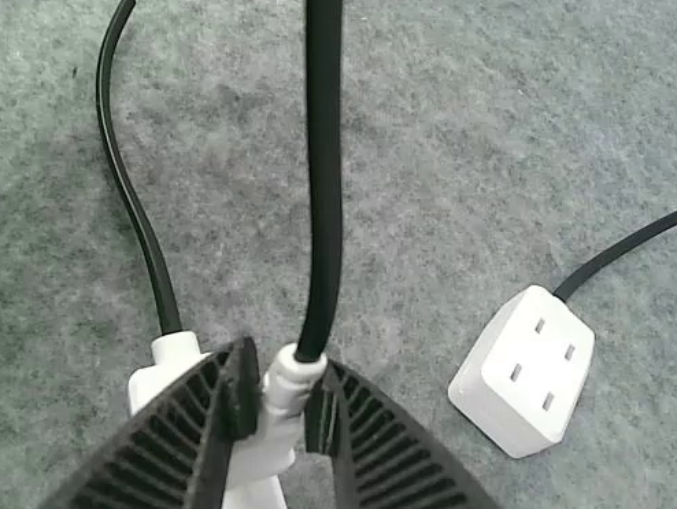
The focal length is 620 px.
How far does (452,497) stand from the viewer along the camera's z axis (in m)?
0.088

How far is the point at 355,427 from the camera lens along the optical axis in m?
0.107

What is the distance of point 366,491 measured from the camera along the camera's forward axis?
9.0cm

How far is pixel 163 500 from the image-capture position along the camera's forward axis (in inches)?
3.43

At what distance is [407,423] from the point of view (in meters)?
0.104

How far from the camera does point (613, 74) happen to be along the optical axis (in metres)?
0.324

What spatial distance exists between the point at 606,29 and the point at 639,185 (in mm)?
96

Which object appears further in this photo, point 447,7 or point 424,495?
point 447,7

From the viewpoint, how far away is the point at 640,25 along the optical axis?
35.2 cm

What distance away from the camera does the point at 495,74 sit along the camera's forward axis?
0.294 meters

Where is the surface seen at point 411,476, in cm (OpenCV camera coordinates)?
(1.1, 3.3, 9.2)

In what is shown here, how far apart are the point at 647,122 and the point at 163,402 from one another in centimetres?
29.9

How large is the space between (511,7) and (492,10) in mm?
13

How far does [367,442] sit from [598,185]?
0.232 meters

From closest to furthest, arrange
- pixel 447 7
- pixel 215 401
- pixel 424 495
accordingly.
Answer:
pixel 424 495
pixel 215 401
pixel 447 7

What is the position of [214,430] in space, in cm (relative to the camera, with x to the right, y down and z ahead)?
(-2.1, 3.0, 10.5)
